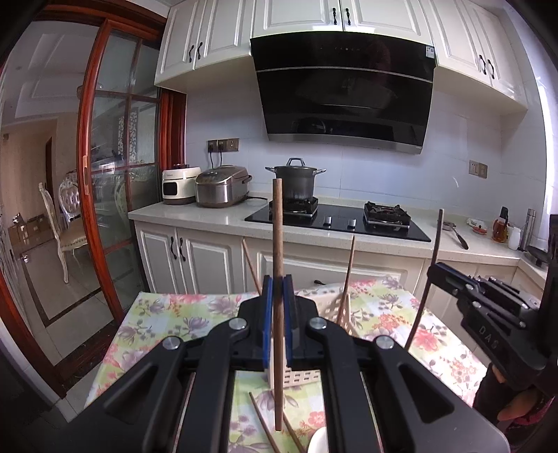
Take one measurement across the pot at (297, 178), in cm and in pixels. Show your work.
True span ~ 25.3 cm
Opposite edges: (266, 166), (313, 188)
Apparent span = sqrt((313 - 266)**2 + (188 - 166)**2) = 52 px
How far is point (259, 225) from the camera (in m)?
0.871
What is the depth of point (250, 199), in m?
1.323
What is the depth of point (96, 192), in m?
0.939
